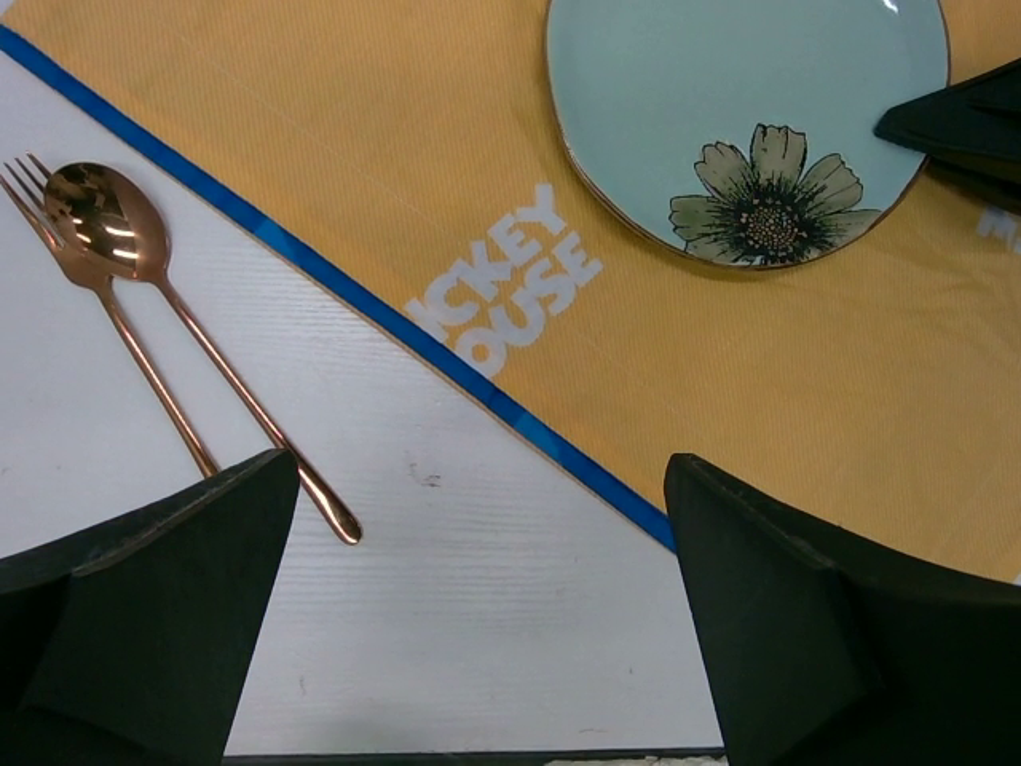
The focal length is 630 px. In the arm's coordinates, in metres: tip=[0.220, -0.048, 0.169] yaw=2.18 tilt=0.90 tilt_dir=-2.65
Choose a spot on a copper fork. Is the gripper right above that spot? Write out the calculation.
Copper fork: at (80, 270)
Spot straight below the gripper: (448, 431)
Error right in the image ~ -0.168 m
Error up in the image ~ 0.074 m
Image right, in the arm's axes = (cos(yaw), sin(yaw)) = (cos(2.18), sin(2.18)) = (-0.572, 0.820)
Image up, in the arm's axes = (-sin(yaw), cos(yaw)) = (-0.820, -0.572)
Move = error right * image right + error up * image up = -0.168 * (-0.572, 0.820) + 0.074 * (-0.820, -0.572) = (0.035, -0.180) m
New position = tip + move = (0.220, -0.048) + (0.035, -0.180) = (0.255, -0.228) m
Distance to move = sqrt(0.035**2 + (-0.180)**2) = 0.183 m
Lined up (within 0.02 m)? 0.183 >= 0.02, so no
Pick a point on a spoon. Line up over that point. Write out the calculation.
Spoon: at (98, 208)
Spot straight below the gripper: (448, 431)
Error right in the image ~ -0.153 m
Error up in the image ~ 0.098 m
Image right, in the arm's axes = (cos(yaw), sin(yaw)) = (cos(2.18), sin(2.18)) = (-0.572, 0.820)
Image up, in the arm's axes = (-sin(yaw), cos(yaw)) = (-0.820, -0.572)
Move = error right * image right + error up * image up = -0.153 * (-0.572, 0.820) + 0.098 * (-0.820, -0.572) = (0.007, -0.182) m
New position = tip + move = (0.220, -0.048) + (0.007, -0.182) = (0.227, -0.230) m
Distance to move = sqrt(0.007**2 + (-0.182)**2) = 0.182 m
Lined up before the move (within 0.02 m)? 0.182 >= 0.02, so no
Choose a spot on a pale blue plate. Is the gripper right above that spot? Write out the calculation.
Pale blue plate: at (718, 118)
Spot straight below the gripper: (448, 431)
Error right in the image ~ 0.132 m
Error up in the image ~ 0.156 m
Image right, in the arm's axes = (cos(yaw), sin(yaw)) = (cos(2.18), sin(2.18)) = (-0.572, 0.820)
Image up, in the arm's axes = (-sin(yaw), cos(yaw)) = (-0.820, -0.572)
Move = error right * image right + error up * image up = 0.132 * (-0.572, 0.820) + 0.156 * (-0.820, -0.572) = (-0.203, 0.019) m
New position = tip + move = (0.220, -0.048) + (-0.203, 0.019) = (0.017, -0.029) m
Distance to move = sqrt((-0.203)**2 + 0.019**2) = 0.204 m
Lined up (within 0.02 m)? 0.204 >= 0.02, so no
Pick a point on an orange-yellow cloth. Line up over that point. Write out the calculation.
Orange-yellow cloth: at (849, 382)
Spot straight below the gripper: (448, 431)
Error right in the image ~ 0.207 m
Error up in the image ~ 0.026 m
Image right, in the arm's axes = (cos(yaw), sin(yaw)) = (cos(2.18), sin(2.18)) = (-0.572, 0.820)
Image up, in the arm's axes = (-sin(yaw), cos(yaw)) = (-0.820, -0.572)
Move = error right * image right + error up * image up = 0.207 * (-0.572, 0.820) + 0.026 * (-0.820, -0.572) = (-0.140, 0.155) m
New position = tip + move = (0.220, -0.048) + (-0.140, 0.155) = (0.080, 0.107) m
Distance to move = sqrt((-0.140)**2 + 0.155**2) = 0.209 m
Lined up before the move (within 0.02 m)? 0.209 >= 0.02, so no
